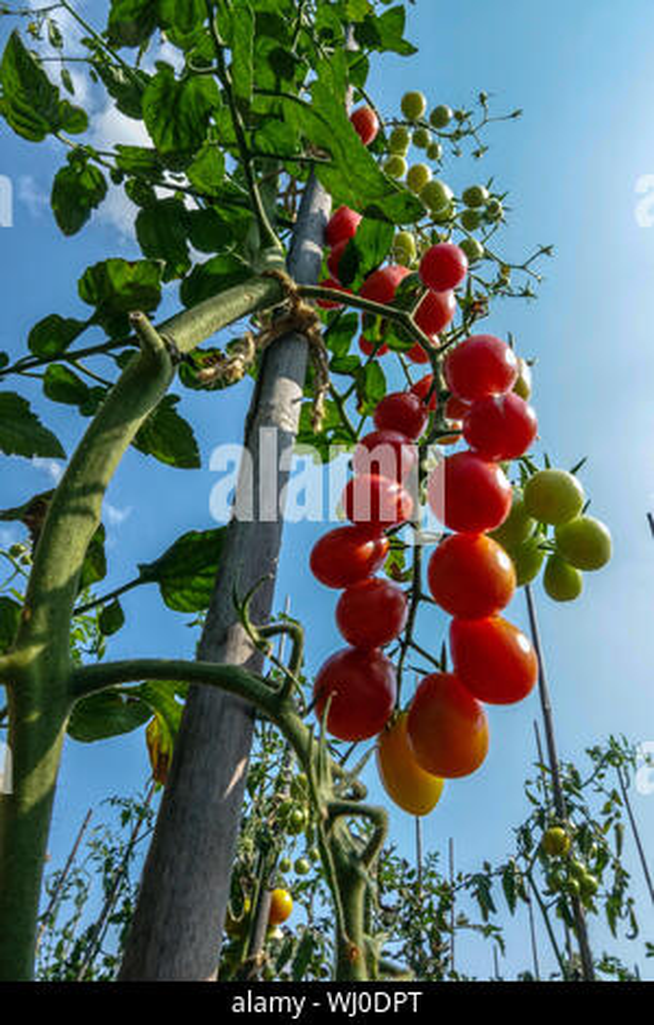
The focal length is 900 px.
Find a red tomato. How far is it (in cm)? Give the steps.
Pixel: (447, 727)
Opposite edges: (434, 672), (456, 777)
Span in pixels = √((456 − 434)² + (777 − 672)²) = 107 px
True span ≈ 3.4 cm
Depth = focal length × true span ÷ span in pixels = 900 × 3.4 ÷ 107 = 28.6 cm
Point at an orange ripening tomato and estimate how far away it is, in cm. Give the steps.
Pixel: (406, 773)
Opposite edges: (386, 729), (424, 814)
Span in pixels = √((424 − 386)² + (814 − 729)²) = 93 px
True span ≈ 3.2 cm
Depth = focal length × true span ÷ span in pixels = 900 × 3.2 ÷ 93 = 31.0 cm
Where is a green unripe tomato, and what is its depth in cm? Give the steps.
Pixel: (554, 496)
Opposite edges: (524, 489), (583, 502)
Span in pixels = √((583 − 524)² + (502 − 489)²) = 60 px
True span ≈ 2.3 cm
Depth = focal length × true span ÷ span in pixels = 900 × 2.3 ÷ 60 = 34.5 cm
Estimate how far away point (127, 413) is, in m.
0.27
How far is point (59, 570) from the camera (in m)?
0.25
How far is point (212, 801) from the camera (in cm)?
24.6
